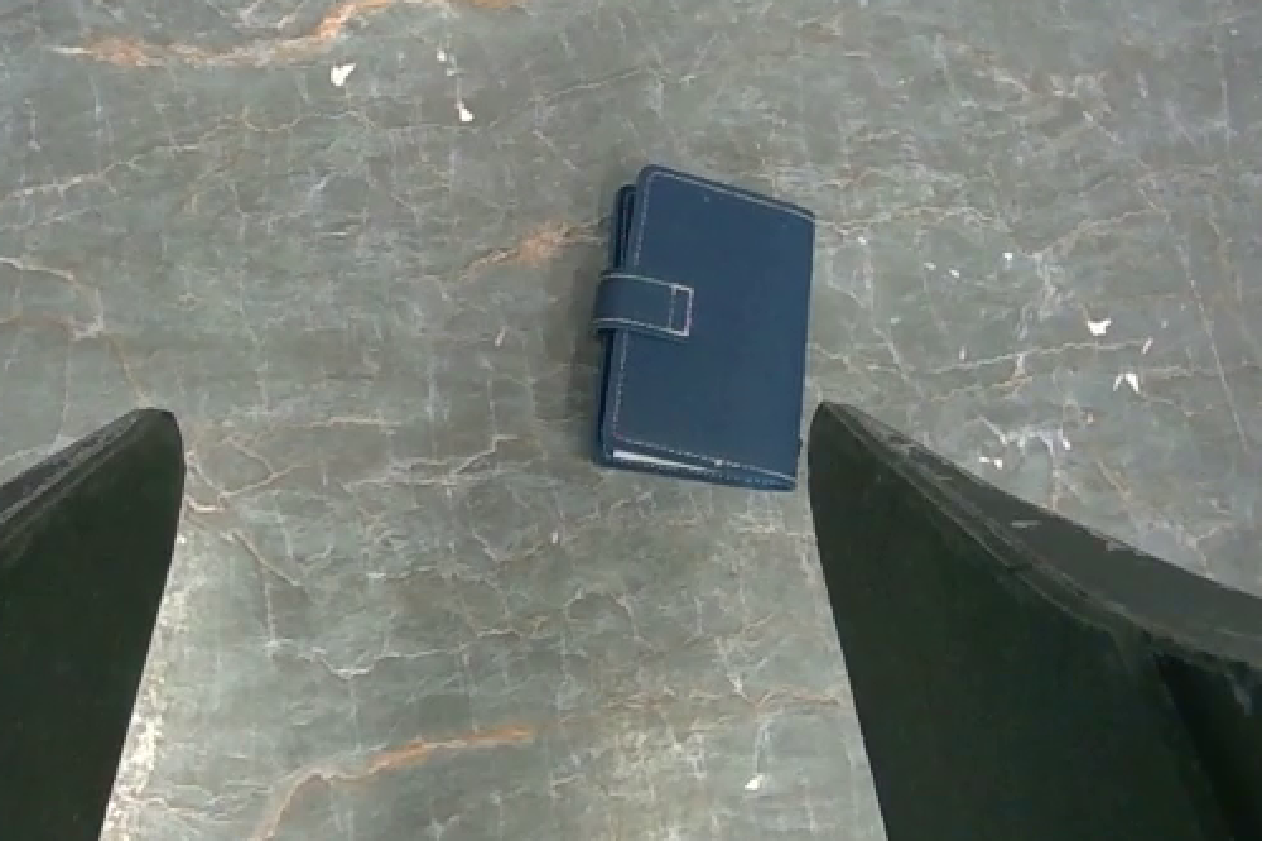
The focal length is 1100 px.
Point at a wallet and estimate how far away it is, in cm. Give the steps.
Position in the image: (705, 284)
Opposite edges: (689, 478), (710, 183)
Span in pixels = √((710 − 689)² + (478 − 183)²) = 296 px
True span ≈ 10.6 cm
Distance from the camera = focal length × true span ÷ span in pixels = 1100 × 10.6 ÷ 296 = 39.4 cm
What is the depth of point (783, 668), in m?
0.380
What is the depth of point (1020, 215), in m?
0.442
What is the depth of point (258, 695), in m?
0.347
